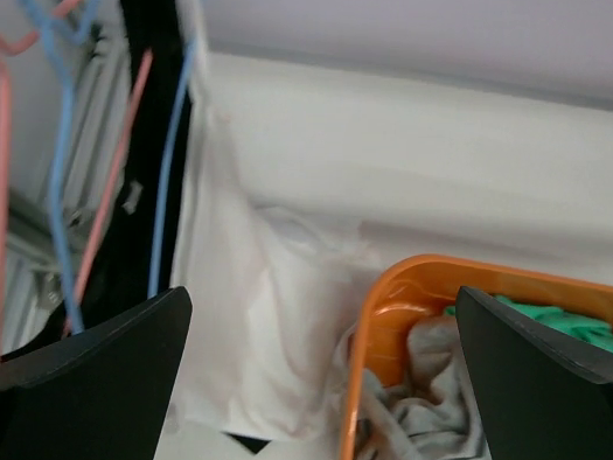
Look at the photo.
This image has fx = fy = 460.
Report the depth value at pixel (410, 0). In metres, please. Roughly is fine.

approx. 0.58 metres

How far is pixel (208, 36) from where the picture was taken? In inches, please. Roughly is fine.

approx. 27 inches

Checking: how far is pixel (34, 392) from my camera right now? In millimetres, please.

approx. 73 millimetres

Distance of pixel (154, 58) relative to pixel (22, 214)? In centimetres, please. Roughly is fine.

approx. 20 centimetres

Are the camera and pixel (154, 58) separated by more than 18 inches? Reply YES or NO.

NO

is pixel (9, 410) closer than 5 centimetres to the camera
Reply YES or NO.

NO

